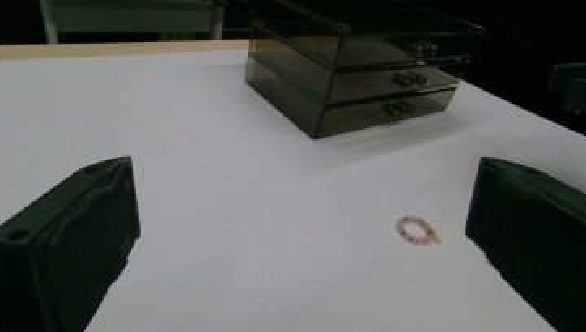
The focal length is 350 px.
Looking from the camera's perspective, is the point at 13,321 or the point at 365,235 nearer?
the point at 13,321

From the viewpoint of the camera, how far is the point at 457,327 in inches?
7.94

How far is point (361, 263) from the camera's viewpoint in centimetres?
22.6

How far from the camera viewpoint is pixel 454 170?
350 millimetres

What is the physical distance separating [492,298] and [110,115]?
1.055 feet

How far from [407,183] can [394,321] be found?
0.469 feet

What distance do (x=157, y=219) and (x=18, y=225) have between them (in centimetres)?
16.4

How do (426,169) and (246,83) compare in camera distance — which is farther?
(246,83)

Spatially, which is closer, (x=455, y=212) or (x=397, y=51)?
(x=455, y=212)

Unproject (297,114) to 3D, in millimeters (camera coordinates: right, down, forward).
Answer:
(4, -51, 350)

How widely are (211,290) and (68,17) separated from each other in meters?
1.569

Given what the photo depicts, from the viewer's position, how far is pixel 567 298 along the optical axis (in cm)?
6.9

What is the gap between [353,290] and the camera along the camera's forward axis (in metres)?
0.207

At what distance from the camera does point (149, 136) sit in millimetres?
286

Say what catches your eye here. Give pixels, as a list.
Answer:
- bead ring (418, 232)

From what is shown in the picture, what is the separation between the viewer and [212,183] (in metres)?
0.256

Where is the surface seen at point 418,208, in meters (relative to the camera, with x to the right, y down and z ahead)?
(0.101, 0.034, 0.287)

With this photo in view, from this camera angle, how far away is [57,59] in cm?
36.3
